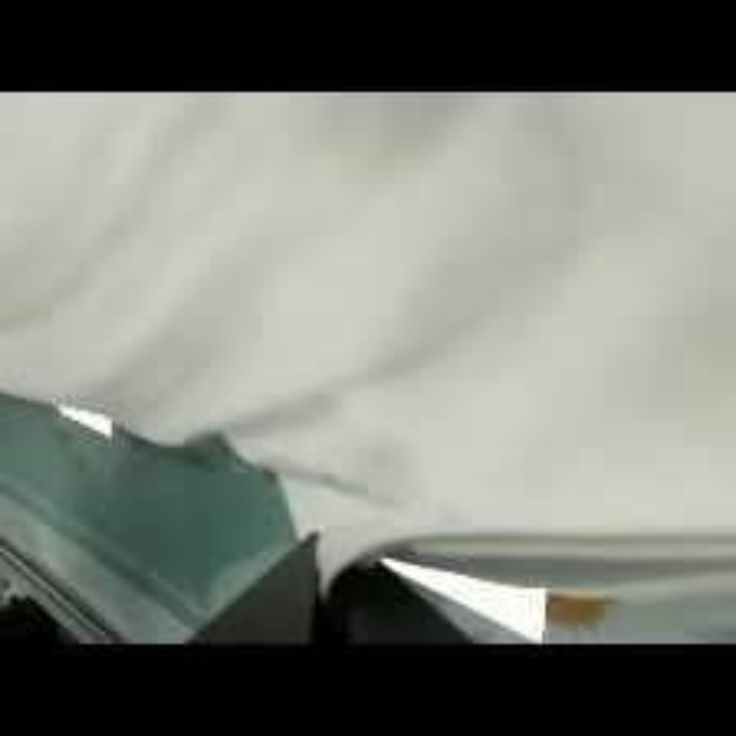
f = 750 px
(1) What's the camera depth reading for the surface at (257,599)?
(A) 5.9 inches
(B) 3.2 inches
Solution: A
